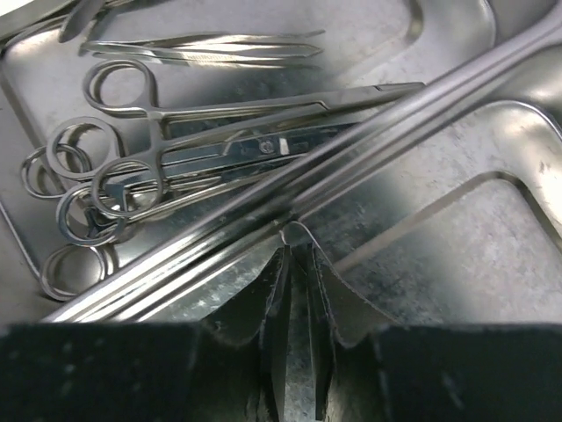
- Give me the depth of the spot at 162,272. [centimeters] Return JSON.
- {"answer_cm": 11.9}
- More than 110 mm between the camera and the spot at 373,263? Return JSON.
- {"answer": true}
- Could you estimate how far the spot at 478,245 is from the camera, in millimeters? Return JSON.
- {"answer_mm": 156}
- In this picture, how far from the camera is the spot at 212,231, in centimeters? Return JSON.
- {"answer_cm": 11.7}
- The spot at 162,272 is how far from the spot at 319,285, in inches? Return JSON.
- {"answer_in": 1.9}
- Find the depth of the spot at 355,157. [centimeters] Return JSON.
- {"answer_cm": 11.6}
